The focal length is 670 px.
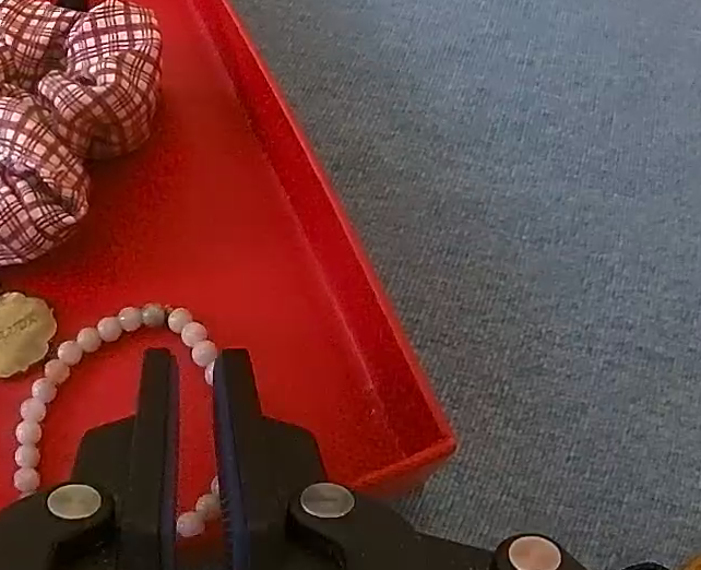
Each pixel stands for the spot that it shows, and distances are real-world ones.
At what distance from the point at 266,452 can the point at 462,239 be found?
94mm

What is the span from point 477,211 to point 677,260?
2.28 inches

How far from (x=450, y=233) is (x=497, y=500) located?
6.8 cm

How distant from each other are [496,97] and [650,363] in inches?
3.49

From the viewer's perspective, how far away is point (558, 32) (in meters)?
0.20

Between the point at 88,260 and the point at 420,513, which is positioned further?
the point at 88,260

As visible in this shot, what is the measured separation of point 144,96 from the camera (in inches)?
6.37

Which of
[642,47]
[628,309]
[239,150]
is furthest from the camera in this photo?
[642,47]

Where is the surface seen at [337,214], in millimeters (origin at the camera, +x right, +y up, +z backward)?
(-2, 14, -134)

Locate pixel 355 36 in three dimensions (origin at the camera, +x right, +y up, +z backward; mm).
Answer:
(4, 79, -205)

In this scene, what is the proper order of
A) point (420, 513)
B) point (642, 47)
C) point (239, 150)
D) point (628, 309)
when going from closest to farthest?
point (420, 513) → point (628, 309) → point (239, 150) → point (642, 47)

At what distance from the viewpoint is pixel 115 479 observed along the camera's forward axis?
0.278ft

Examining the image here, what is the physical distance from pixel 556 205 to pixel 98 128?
12.2cm

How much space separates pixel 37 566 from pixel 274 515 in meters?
0.03

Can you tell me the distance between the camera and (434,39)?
0.20 metres

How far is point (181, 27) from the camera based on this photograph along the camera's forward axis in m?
0.20

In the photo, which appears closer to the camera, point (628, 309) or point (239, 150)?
point (628, 309)

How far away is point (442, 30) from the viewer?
20.6cm

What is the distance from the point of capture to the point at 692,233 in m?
0.17

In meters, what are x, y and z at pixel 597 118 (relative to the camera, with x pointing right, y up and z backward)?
(0.076, 0.046, -0.188)

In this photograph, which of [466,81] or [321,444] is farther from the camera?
[466,81]

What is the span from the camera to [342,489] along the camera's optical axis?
8.6 cm

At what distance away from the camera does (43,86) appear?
0.507ft
